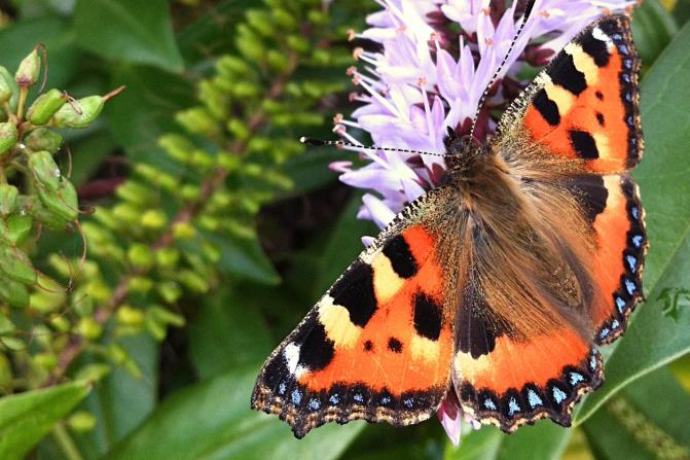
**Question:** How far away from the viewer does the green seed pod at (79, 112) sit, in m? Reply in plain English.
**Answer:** It's roughly 0.129 m from the lens.

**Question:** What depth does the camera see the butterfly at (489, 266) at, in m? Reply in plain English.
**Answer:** Somewhere near 0.142 m.

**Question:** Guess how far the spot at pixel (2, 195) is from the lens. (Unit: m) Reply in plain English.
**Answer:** 0.127 m, roughly.

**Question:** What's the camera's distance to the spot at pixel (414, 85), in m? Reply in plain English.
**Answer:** That's 0.141 m.

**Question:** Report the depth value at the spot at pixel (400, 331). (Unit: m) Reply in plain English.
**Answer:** It's about 0.131 m away.

